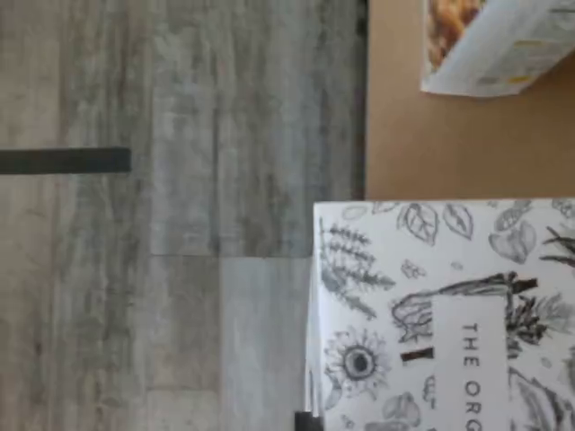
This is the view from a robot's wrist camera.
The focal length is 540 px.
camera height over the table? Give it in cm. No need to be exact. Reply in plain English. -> The lens's height over the table is 33 cm.
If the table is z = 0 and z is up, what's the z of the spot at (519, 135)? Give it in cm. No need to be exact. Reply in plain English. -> The spot at (519, 135) is 0 cm above the table.
